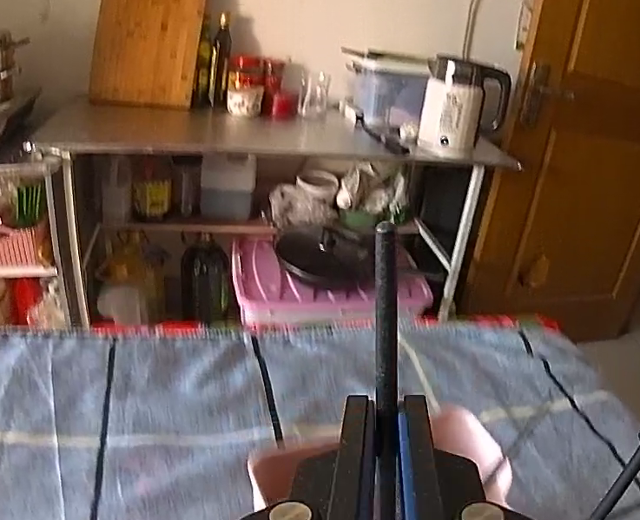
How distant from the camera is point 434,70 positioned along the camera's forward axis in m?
1.237

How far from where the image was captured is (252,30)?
4.817ft

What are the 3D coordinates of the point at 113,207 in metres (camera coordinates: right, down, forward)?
(-0.608, -0.155, 1.478)

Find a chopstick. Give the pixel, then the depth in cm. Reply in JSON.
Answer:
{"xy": [385, 308], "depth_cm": 12.2}

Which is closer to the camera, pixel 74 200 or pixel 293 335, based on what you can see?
pixel 293 335

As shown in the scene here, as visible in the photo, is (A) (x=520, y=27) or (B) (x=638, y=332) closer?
(A) (x=520, y=27)

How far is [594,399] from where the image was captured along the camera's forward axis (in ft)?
1.797

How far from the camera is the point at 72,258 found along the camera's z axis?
1.223 metres

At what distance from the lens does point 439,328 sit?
25.36 inches

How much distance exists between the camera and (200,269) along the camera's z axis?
1.653 meters

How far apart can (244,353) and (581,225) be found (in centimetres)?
140.2

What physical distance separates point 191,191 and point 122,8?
1.915 feet

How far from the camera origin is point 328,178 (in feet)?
5.426

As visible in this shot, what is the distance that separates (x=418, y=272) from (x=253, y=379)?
1.084 meters

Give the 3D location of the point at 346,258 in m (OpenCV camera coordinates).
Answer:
(0.070, -0.004, 1.440)

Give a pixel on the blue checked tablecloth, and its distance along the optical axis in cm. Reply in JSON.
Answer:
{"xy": [49, 447], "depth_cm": 42.3}

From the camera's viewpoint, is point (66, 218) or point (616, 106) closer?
point (66, 218)

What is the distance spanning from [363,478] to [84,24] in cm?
162.5

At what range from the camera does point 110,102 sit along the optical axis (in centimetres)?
141.7
